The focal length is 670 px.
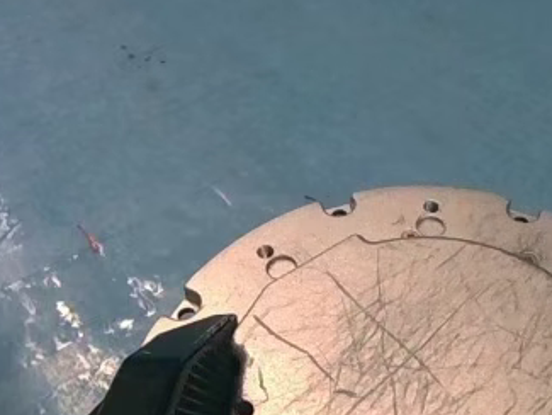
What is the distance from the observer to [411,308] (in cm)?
10.0

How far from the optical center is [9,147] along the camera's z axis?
0.212 metres

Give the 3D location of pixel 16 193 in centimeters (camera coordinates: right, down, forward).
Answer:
(-7.3, -0.4, 19.7)

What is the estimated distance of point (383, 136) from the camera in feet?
0.666

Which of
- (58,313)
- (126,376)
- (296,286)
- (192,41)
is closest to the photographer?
(126,376)

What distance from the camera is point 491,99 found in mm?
212

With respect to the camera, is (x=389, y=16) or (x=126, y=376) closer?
(x=126, y=376)

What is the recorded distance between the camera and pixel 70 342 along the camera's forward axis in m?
0.160

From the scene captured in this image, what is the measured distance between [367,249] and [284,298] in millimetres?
16

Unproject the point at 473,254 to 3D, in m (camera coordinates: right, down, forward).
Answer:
(0.032, 0.008, 0.106)

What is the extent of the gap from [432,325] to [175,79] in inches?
6.17

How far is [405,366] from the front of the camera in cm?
9.3

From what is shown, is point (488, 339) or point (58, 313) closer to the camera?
point (488, 339)

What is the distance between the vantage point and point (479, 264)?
104 millimetres

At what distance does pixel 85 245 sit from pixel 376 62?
11.4 cm

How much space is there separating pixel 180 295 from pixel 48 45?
0.128 m

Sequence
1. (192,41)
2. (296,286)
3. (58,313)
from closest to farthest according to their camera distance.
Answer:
(296,286), (58,313), (192,41)

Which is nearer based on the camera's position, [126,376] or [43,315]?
[126,376]

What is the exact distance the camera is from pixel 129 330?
161mm

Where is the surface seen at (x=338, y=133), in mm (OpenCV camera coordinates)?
(20, -22, 206)

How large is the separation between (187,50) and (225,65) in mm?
17

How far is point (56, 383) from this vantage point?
153 mm

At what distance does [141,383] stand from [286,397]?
22 mm
